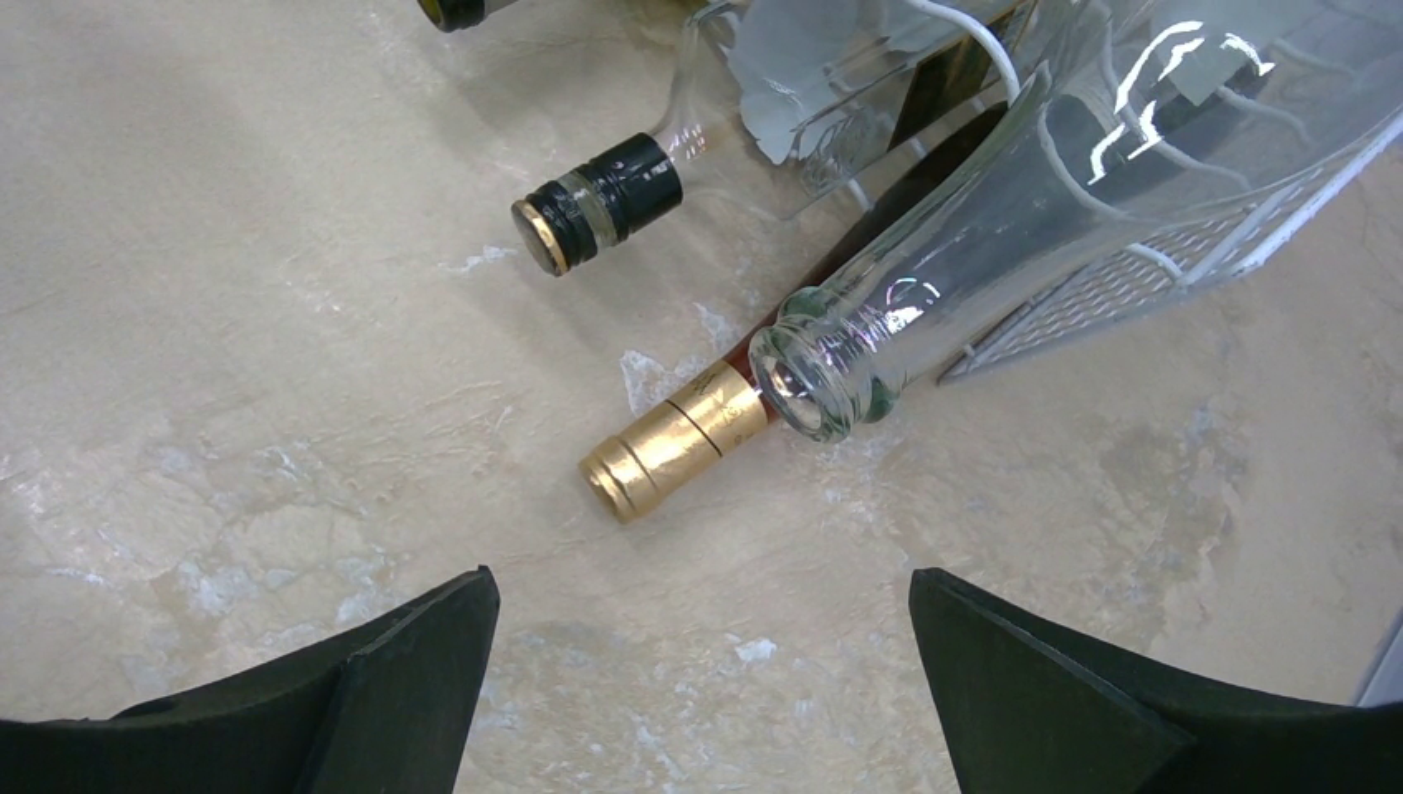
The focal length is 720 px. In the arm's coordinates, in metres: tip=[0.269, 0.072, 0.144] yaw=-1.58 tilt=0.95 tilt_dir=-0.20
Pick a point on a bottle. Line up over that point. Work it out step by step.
Bottle: pixel (1195, 98)
Going straight down, the gripper lands at: (613, 565)
Gap right in the image ≈ 0.114 m
Gap up in the image ≈ 0.110 m
Image right, in the arm's axes = (cos(yaw), sin(yaw)) = (cos(-1.58), sin(-1.58)) = (-0.009, -1.000)
Image up, in the arm's axes = (-sin(yaw), cos(yaw)) = (1.000, -0.009)
Move = gap right × image right + gap up × image up = 0.114 × (-0.009, -1.000) + 0.110 × (1.000, -0.009) = (0.109, -0.115) m
Target = tip + move = (0.269, 0.072) + (0.109, -0.115) = (0.378, -0.043) m
Distance to move = √(0.109² + (-0.115)²) = 0.158 m
Lined up before the move (within 0.02 m)? 0.158 ≥ 0.02, so no
